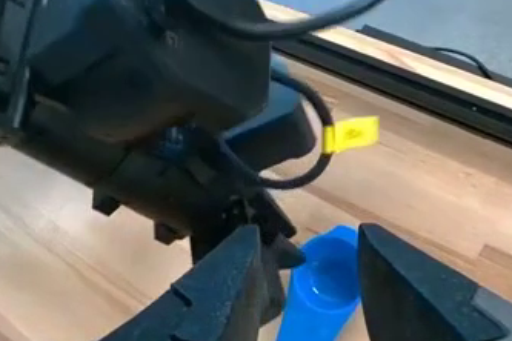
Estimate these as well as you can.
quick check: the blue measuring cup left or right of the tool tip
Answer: right
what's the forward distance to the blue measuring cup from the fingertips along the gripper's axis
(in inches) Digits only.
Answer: 7.6
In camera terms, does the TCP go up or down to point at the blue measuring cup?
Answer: down
